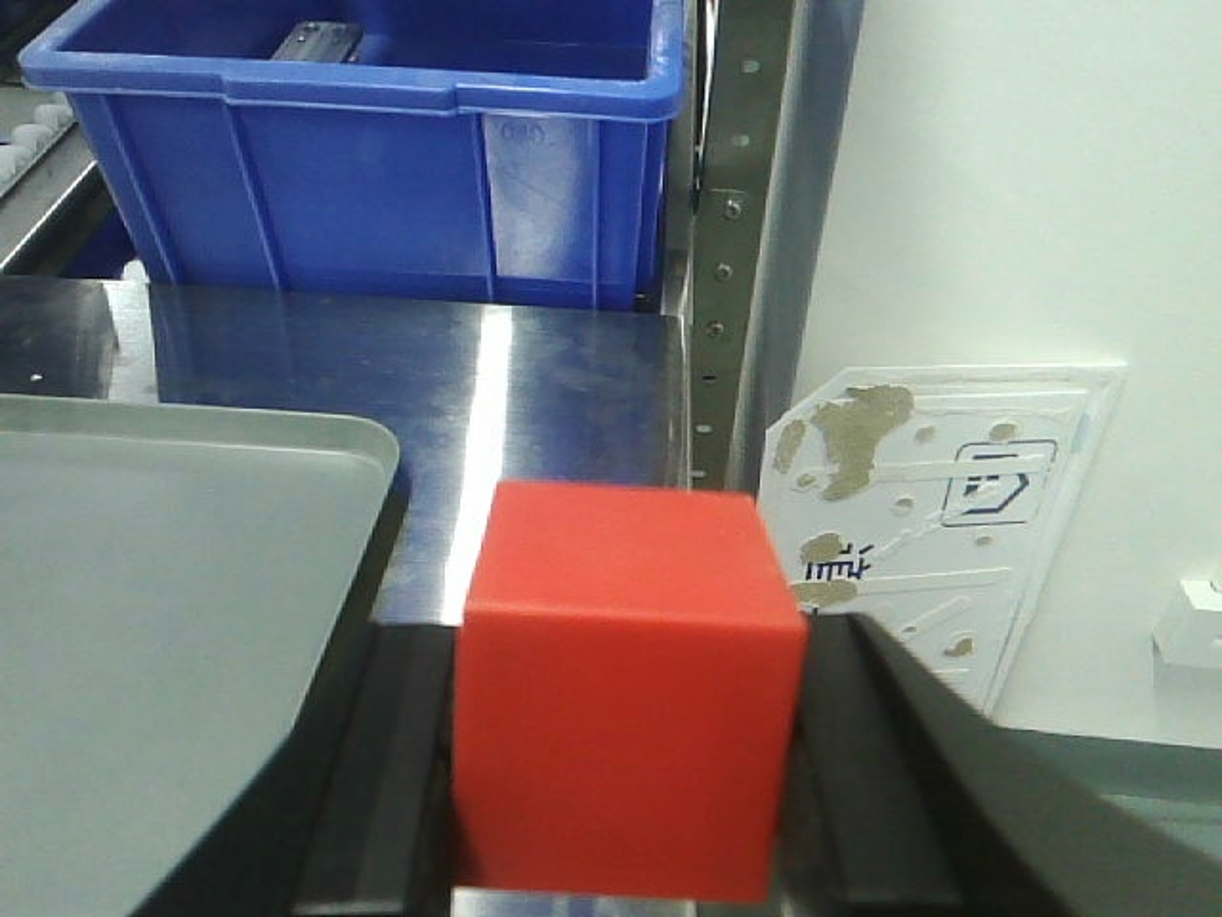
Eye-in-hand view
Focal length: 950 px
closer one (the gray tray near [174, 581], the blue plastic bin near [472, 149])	the gray tray
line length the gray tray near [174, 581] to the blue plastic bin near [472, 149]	27 centimetres
